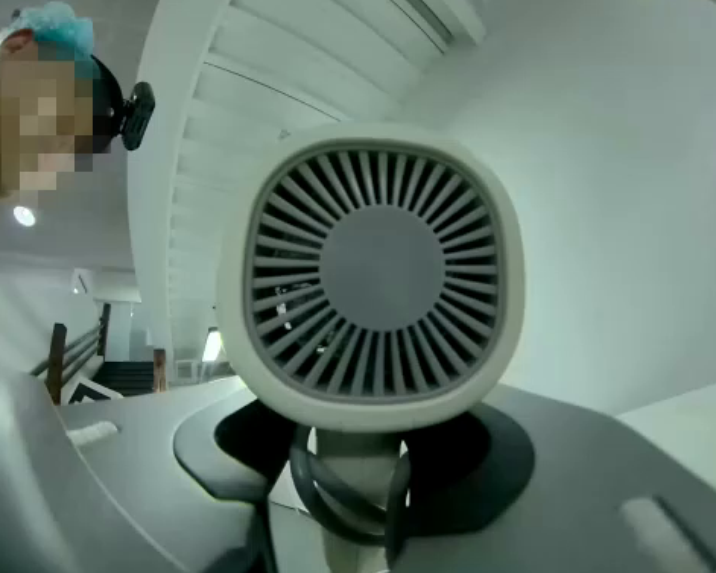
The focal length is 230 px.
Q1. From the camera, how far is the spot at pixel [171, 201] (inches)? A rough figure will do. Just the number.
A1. 47

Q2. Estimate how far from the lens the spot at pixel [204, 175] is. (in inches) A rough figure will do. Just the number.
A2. 46

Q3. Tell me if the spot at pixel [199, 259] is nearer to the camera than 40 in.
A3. No.

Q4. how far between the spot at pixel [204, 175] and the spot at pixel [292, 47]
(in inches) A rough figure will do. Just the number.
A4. 35

